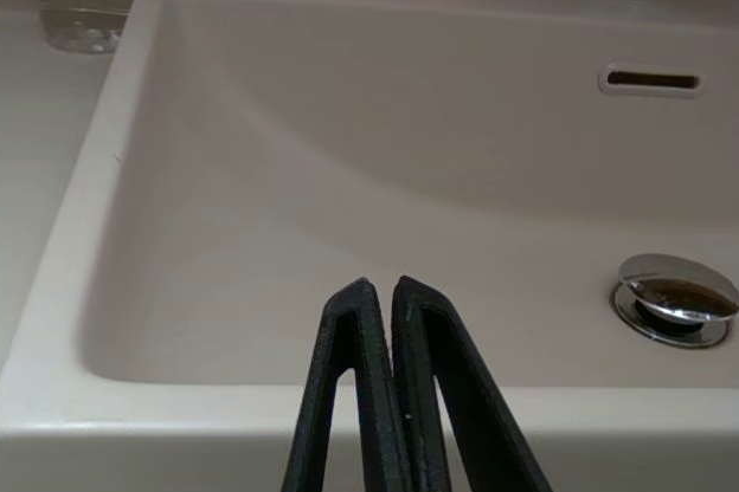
**When the chrome drain plug is dragged toward the photo's centre, which side of it trails, right or left?**
right

**If the chrome drain plug slid sideways at a constant speed, which way, right or left, would get it out of the photo sooner?**
right

